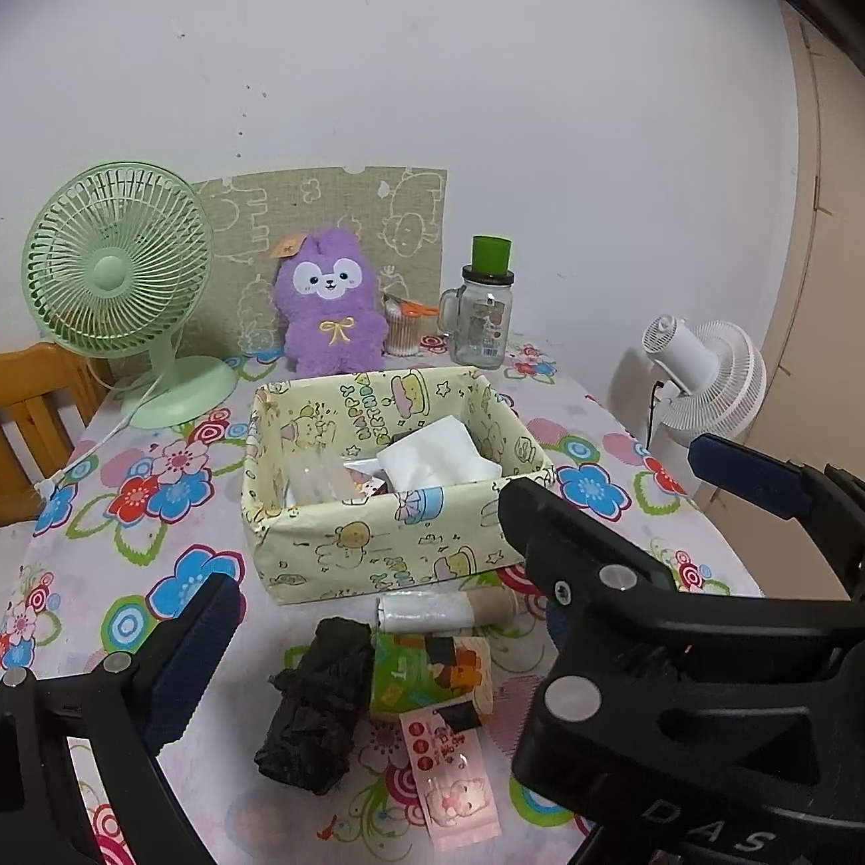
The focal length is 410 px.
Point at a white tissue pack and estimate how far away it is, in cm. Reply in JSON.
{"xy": [438, 460], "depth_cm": 30.2}
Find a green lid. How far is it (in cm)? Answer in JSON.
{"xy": [492, 256], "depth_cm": 47.3}
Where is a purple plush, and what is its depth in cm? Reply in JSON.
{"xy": [329, 310], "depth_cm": 48.6}
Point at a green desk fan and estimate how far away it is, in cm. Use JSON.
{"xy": [120, 280], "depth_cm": 29.9}
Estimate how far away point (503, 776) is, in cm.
18.2
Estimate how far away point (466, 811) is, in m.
0.160
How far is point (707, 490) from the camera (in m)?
1.119
